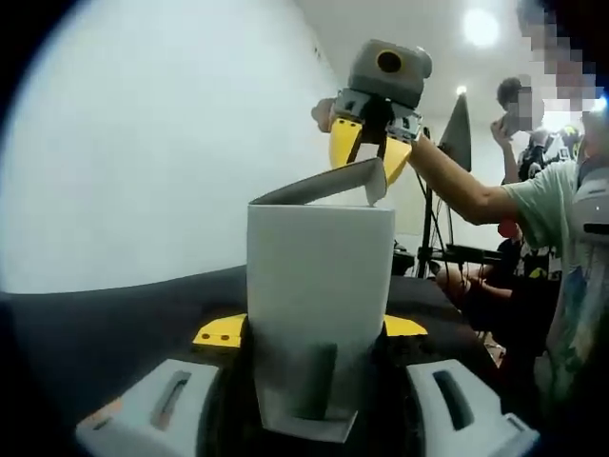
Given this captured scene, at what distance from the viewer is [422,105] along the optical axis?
184.2 centimetres

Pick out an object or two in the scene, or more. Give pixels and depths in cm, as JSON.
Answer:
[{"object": "stand", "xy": [428, 228], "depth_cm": 84.4}, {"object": "pale curved wall", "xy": [143, 143], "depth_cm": 32.6}, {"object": "white cardboard box", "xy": [319, 285], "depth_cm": 8.7}]

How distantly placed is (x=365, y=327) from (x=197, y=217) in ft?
1.840

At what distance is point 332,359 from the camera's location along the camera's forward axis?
0.084 m

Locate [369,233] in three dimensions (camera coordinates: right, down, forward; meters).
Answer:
(0.026, 0.002, 0.084)

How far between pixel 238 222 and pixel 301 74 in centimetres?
101.4

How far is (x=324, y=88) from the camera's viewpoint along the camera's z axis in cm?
138.8

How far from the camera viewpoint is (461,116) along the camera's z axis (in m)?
0.533

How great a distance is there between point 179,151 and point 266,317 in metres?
0.531

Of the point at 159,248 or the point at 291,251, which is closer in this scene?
the point at 291,251

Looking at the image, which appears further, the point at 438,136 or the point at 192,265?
the point at 438,136

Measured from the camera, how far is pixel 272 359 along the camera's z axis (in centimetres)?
8.8

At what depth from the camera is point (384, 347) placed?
0.075 metres

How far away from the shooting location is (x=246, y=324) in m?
0.098

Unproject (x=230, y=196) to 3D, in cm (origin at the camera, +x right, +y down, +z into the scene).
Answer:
(-26.0, -10.6, 64.1)

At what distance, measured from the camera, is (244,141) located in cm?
66.8

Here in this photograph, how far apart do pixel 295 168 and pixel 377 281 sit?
102.8 centimetres

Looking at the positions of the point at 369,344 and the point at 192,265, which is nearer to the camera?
the point at 369,344
